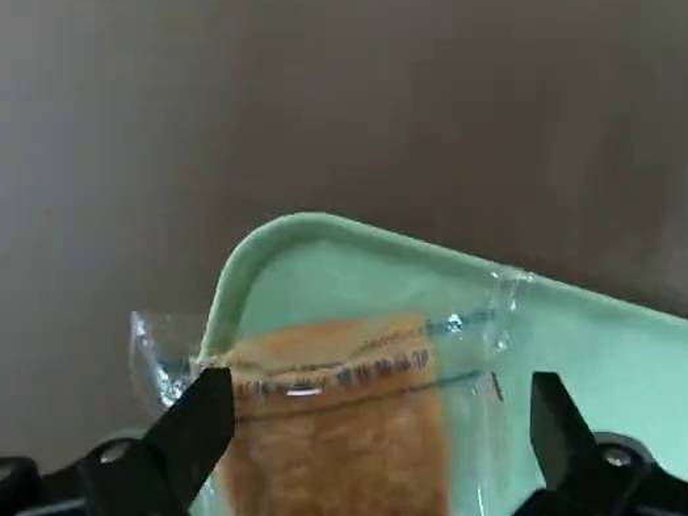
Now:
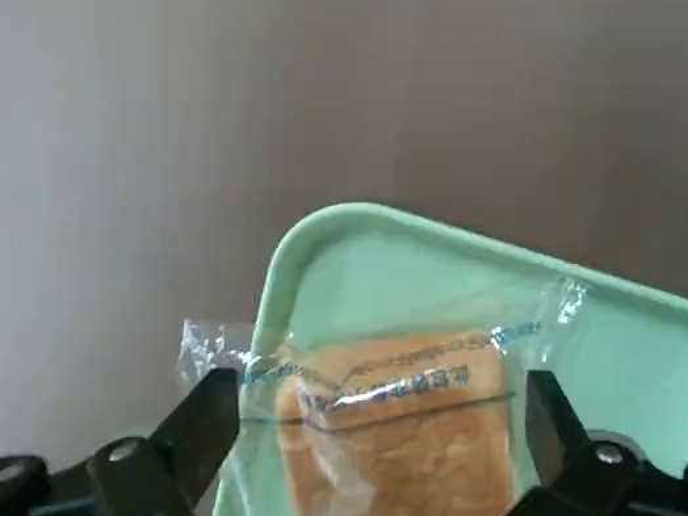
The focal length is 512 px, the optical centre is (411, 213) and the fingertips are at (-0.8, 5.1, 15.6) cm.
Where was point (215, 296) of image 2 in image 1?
[161, 294]
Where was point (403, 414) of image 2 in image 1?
[345, 400]
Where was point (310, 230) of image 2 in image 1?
[265, 237]
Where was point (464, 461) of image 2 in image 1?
[403, 443]
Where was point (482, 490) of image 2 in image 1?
[421, 469]
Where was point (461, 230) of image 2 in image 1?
[409, 237]
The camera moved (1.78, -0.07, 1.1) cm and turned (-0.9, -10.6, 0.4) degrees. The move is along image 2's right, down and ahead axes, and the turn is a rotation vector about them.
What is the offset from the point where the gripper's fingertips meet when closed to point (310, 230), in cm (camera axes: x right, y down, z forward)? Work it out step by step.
Match in image 1: (265, 237)
Lens distortion: small
Corrected for the turn = (265, 237) rotated by (0.9, 10.6, -0.4) degrees = (364, 229)
Disparity in x = 364 − 310 = 54 px
Pixels from centre = 364 − 411 = -47 px
Depth = (focal length × move right − pixels from centre × move ahead) ÷ disparity = (512 × 1.78 − (-47) × 1.1) ÷ 54 = (911.36 − (-51.7)) ÷ 54 = 963.06 ÷ 54 = 17.8 cm
Right of the camera = (x − centre x) × depth ÷ focal length = (310 − 411) × 17.8 ÷ 512 = -3.5 cm
Down from the camera = (y − centre y) × depth ÷ focal length = (230 − 213) × 17.8 ÷ 512 = 0.6 cm
From the fingertips = (right, down, depth) − fingertips = (-3.5, 0.6, 17.8) − (-0.8, 5.1, 15.6) = (-2.7, -4.5, 2.2) cm
Between the fingers? no
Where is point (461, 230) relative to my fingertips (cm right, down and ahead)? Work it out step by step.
Match in image 1: (409, 237)
Lens distortion: small
Corrected for the turn = (409, 237) rotated by (0.9, 10.6, -0.4) degrees = (505, 229)
Disparity in x = 505 − 461 = 44 px
Pixels from centre = 505 − 411 = 94 px
Depth = (focal length × move right − pixels from centre × move ahead) ÷ disparity = (512 × 1.78 − 94 × 1.1) ÷ 44 = (911.36 − 103.4) ÷ 44 = 807.96 ÷ 44 = 18.4 cm
Right of the camera = (x − centre x) × depth ÷ focal length = (461 − 411) × 18.4 ÷ 512 = 1.8 cm
Down from the camera = (y − centre y) × depth ÷ focal length = (230 − 213) × 18.4 ÷ 512 = 0.6 cm
From the fingertips = (right, down, depth) − fingertips = (1.8, 0.6, 18.4) − (-0.8, 5.1, 15.6) = (2.6, -4.5, 2.8) cm
Between the fingers? no
